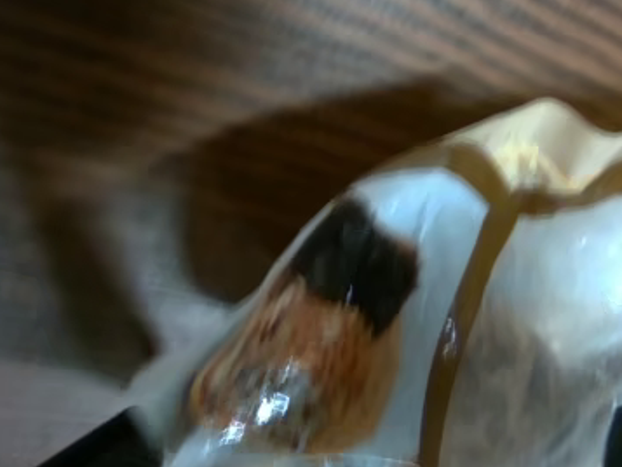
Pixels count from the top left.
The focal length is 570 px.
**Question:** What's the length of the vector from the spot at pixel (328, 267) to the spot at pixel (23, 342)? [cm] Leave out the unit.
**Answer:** 5.1

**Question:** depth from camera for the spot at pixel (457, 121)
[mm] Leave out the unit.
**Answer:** 90

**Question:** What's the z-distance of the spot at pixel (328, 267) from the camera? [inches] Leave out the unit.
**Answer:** 3.5

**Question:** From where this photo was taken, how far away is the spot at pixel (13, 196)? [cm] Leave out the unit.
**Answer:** 8.5

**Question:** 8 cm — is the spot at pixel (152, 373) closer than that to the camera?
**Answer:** No

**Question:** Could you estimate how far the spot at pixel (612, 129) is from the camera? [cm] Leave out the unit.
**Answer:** 9.5

